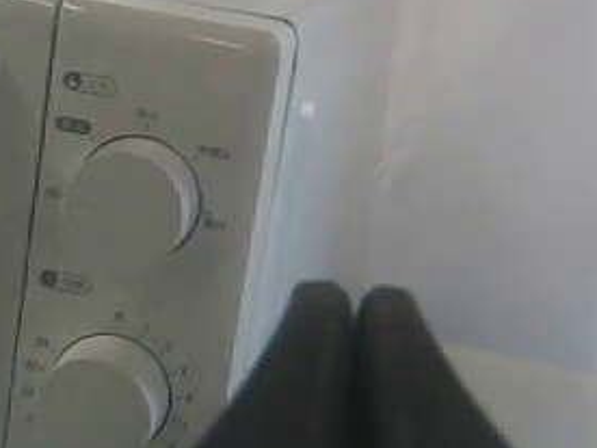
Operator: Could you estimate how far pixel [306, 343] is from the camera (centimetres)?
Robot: About 10.2 centimetres from the camera.
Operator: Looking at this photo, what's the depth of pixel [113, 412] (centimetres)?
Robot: Roughly 40.6 centimetres.
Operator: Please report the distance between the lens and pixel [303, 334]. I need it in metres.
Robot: Its depth is about 0.103 metres.
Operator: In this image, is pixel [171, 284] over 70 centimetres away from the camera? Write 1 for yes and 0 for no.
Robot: 0
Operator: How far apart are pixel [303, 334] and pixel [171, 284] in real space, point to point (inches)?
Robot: Somewhere around 11.8 inches.
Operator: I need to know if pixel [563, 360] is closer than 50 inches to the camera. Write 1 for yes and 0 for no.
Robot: 1
